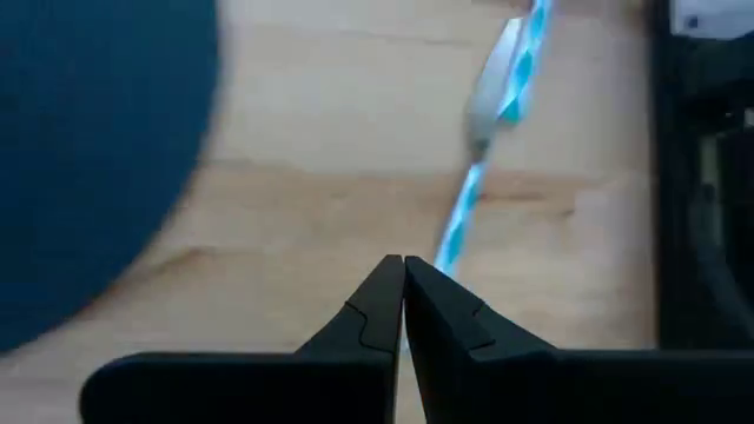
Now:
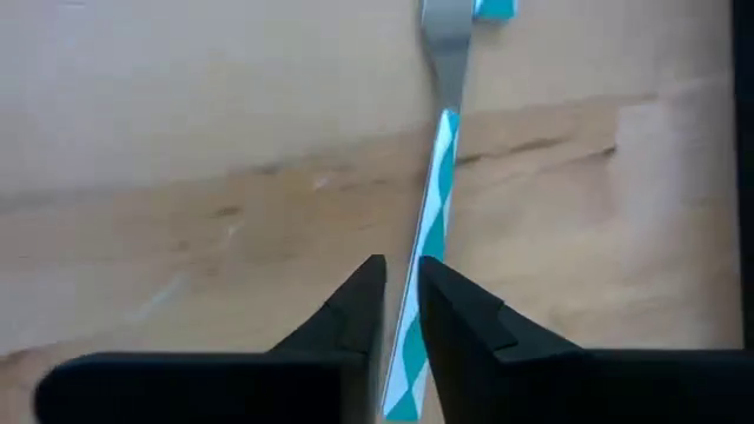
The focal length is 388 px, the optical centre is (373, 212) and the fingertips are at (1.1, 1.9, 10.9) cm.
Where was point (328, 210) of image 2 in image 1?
[395, 208]
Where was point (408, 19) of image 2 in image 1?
[459, 110]
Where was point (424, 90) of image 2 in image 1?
[463, 152]
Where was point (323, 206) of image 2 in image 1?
[393, 206]
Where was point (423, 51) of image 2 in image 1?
[465, 130]
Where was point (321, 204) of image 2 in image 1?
[391, 204]
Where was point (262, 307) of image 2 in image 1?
[342, 259]
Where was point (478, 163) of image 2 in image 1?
[491, 201]
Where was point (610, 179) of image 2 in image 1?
[569, 228]
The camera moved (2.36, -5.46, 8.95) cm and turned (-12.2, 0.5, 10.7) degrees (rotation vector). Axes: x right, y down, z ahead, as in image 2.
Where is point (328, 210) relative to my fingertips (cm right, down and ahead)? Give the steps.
In image 1: (395, 208)
Lens distortion: small
Without the rotation = (395, 208) rotated by (12.2, -0.5, -10.7) degrees = (383, 121)
Disparity in y = 121 − 210 = -89 px
Pixels from centre = 121 − 212 = -91 px
Depth = (focal length × move down − pixels from centre × move ahead) / disparity = (388 × (-5.46) − (-91) × 8.95) / (-89) = (-2118.48 − (-814.45)) / (-89) = -1304.03 / (-89) = 14.7 cm
Right of the camera = (x − centre x) × depth / focal length = (328 − 373) × 14.7 / 388 = -1.7 cm
Down from the camera = (y − centre y) × depth / focal length = (210 − 212) × 14.7 / 388 = -0.1 cm
From the fingertips = (right, down, depth) − fingertips = (-1.7, -0.1, 14.7) − (1.1, 1.9, 10.9) = (-2.8, -2.0, 3.8) cm
Between the fingers? no
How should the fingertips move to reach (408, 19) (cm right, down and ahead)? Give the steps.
In image 1: (459, 110)
Lens distortion: small
Without the rotation = (459, 110) rotated by (12.2, -0.5, -10.7) degrees = (433, 0)
Disparity in x = 433 − 408 = 25 px
Pixels from centre = 433 − 373 = 60 px
Depth = (focal length × move right − pixels from centre × move ahead) / disparity = (388 × 2.36 − 60 × 8.95) / 25 = (915.68 − 537) / 25 = 378.68 / 25 = 15.1 cm
Right of the camera = (x − centre x) × depth / focal length = (408 − 373) × 15.1 / 388 = 1.4 cm
Down from the camera = (y − centre y) × depth / focal length = (19 − 212) × 15.1 / 388 = -7.5 cm
From the fingertips = (right, down, depth) − fingertips = (1.4, -7.5, 15.1) − (1.1, 1.9, 10.9) = (0.3, -9.4, 4.2) cm
Between the fingers? no
